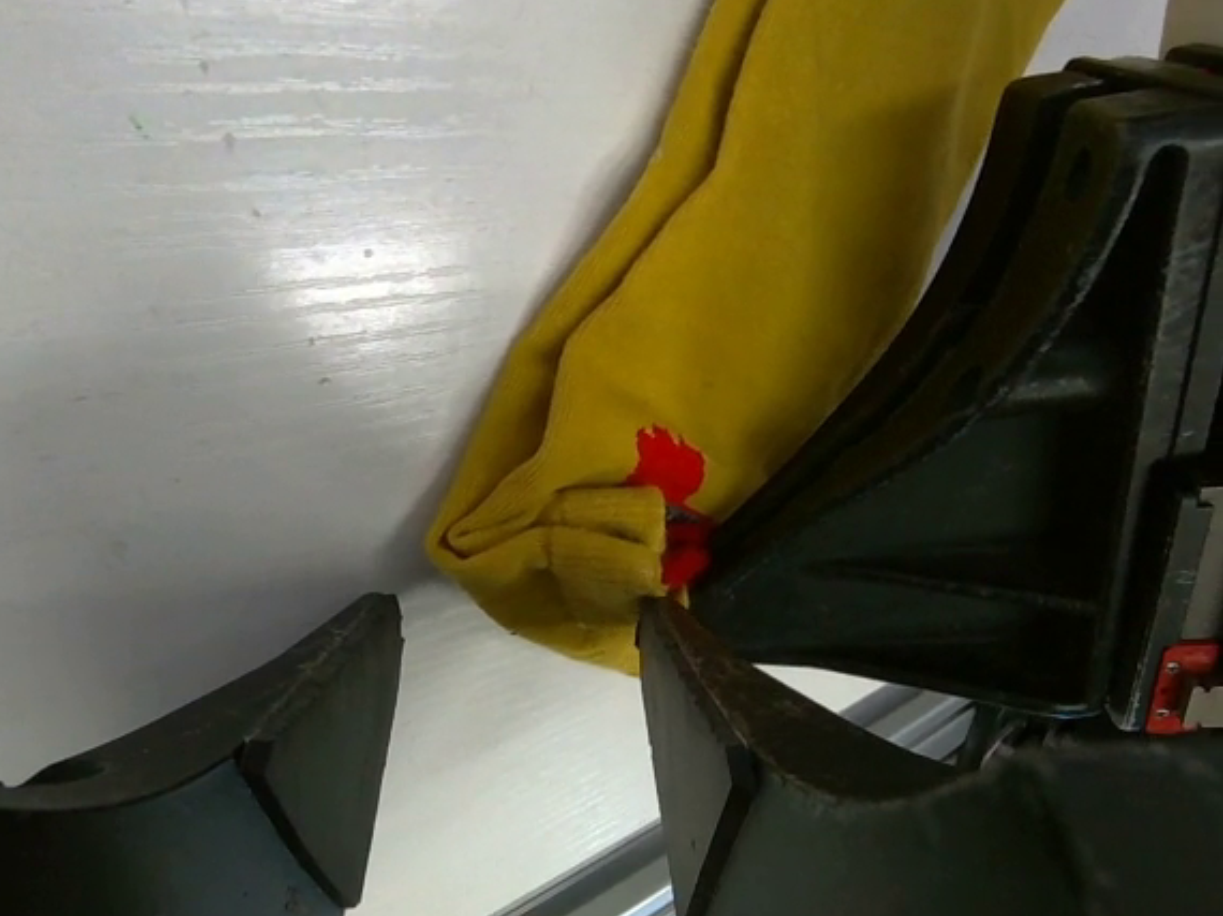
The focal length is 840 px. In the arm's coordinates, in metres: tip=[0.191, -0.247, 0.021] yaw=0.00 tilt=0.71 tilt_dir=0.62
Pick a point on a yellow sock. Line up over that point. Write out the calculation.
Yellow sock: at (756, 269)
Spot straight below the gripper: (502, 596)
Gap right in the picture ≈ 0.053 m
Gap up in the picture ≈ 0.052 m
Picture right, in the arm's axes = (cos(yaw), sin(yaw)) = (cos(0.00), sin(0.00)) = (1.000, 0.000)
Picture up, in the arm's axes = (-sin(yaw), cos(yaw)) = (0.000, 1.000)
Move = gap right · picture right + gap up · picture up = 0.053 · (1.000, 0.000) + 0.052 · (0.000, 1.000) = (0.053, 0.052) m
New position = tip + move = (0.191, -0.247) + (0.053, 0.052) = (0.244, -0.195) m
Distance to move = √(0.053² + 0.052²) = 0.074 m
Lined up before moving (within 0.02 m)? 0.074 ≥ 0.02, so no
